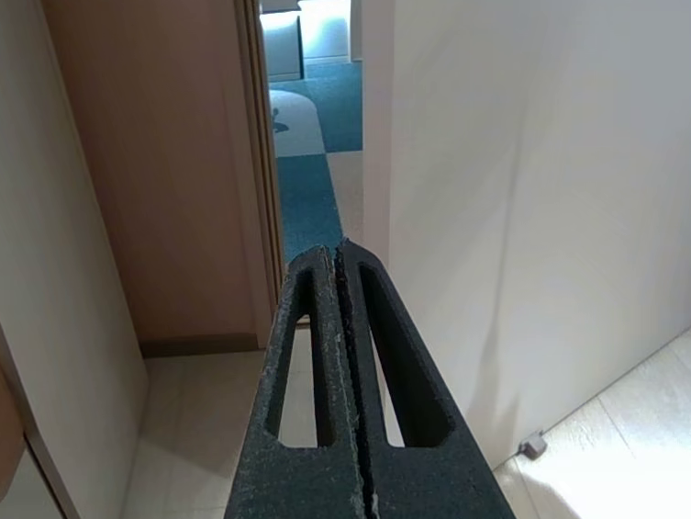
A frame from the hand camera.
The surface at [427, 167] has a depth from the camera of 58.5 cm.
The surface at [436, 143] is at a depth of 57.9 cm.
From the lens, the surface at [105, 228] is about 102.2 cm away.
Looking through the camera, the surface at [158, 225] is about 110.0 cm away.
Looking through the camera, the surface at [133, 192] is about 105.3 cm away.
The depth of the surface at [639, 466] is 100.7 cm.
